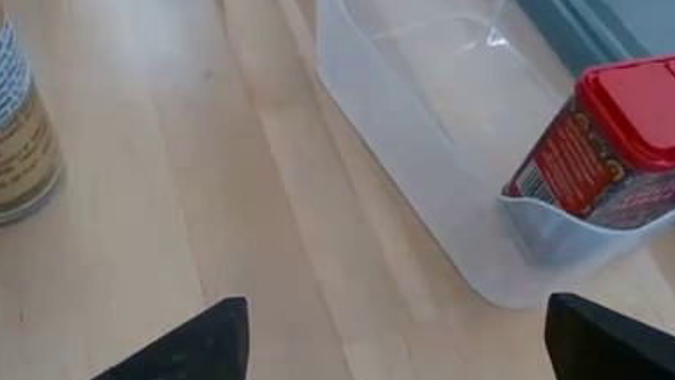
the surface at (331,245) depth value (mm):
257
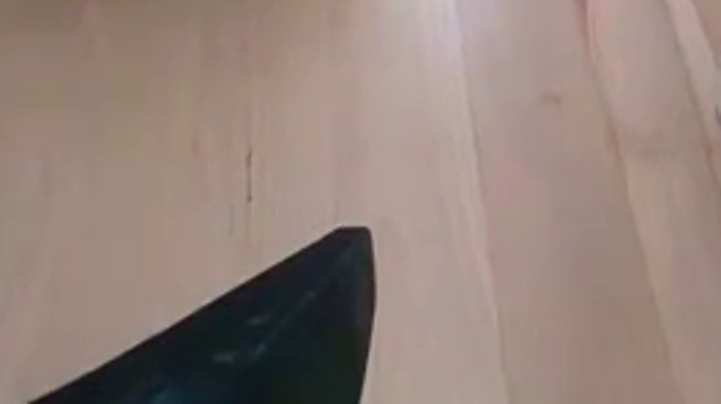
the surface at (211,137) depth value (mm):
314
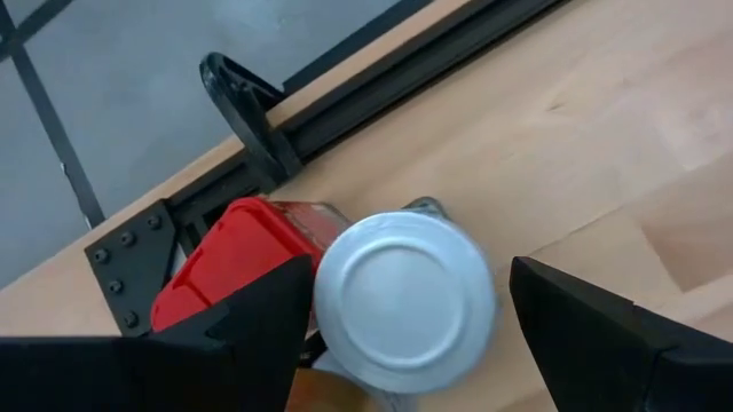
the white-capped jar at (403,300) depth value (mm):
87
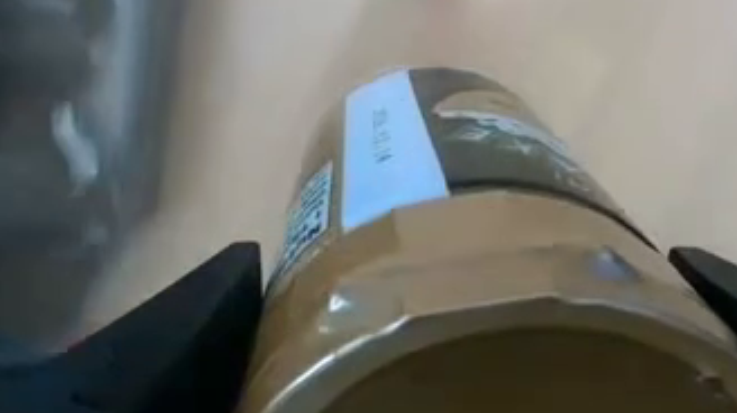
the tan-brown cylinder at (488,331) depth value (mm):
64
